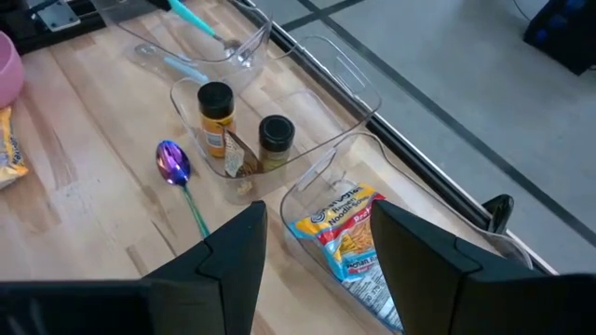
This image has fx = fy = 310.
If a wiper moved rightward across the whole photo, which would it pass later, the purple-bowled spoon @ x=174, y=161 or the noodle packet @ x=349, y=234? Answer in JSON.

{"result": "the noodle packet"}

With y measured upward from the image's bottom edge, which of the purple-bowled spoon @ x=174, y=161 or the noodle packet @ x=349, y=234 comes first when sorting by y ascending? Answer in JSON.

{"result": "the noodle packet"}

If the arm picks up the purple-bowled spoon @ x=174, y=161 and sets it down on the noodle packet @ x=349, y=234, is its sideways motion in the image leftward? Answer in JSON.

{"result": "no"}

